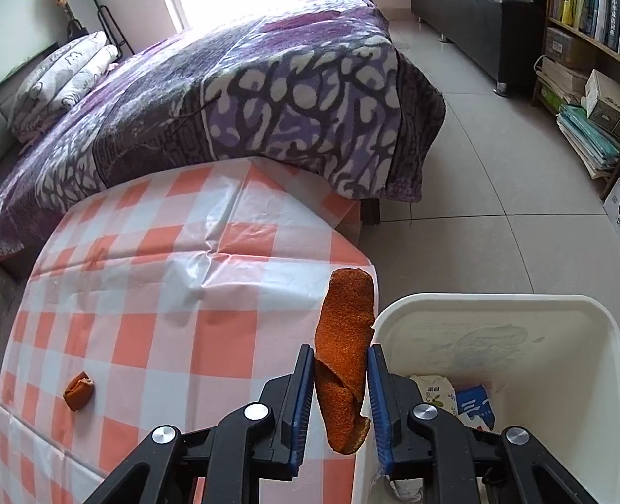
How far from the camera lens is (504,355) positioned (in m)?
0.275

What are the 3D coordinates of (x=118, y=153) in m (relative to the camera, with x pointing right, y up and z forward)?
(-0.343, 0.179, 0.442)

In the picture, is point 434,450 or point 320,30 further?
point 320,30

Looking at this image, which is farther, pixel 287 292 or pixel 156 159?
pixel 156 159

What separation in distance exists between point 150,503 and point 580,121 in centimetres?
93.0

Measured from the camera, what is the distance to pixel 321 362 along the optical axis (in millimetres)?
110

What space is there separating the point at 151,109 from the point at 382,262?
49.0 centimetres

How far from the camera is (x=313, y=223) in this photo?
0.321 meters

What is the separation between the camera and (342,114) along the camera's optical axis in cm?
35.5

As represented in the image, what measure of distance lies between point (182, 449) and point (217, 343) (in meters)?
0.177

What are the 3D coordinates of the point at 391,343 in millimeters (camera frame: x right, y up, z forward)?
(67, -76, 239)

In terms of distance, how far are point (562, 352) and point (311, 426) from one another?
0.843 ft

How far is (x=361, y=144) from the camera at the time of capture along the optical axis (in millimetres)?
364

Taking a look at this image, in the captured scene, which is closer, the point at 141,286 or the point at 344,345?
the point at 344,345

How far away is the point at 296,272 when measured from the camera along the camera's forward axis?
0.267 metres

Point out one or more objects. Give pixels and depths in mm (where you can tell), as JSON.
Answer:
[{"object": "bookshelf", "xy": [609, 22]}, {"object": "white trash bin", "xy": [609, 402]}, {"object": "long orange peel", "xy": [345, 347], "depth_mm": 113}]

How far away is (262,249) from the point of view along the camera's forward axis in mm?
296

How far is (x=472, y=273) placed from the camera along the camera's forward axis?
0.492 meters
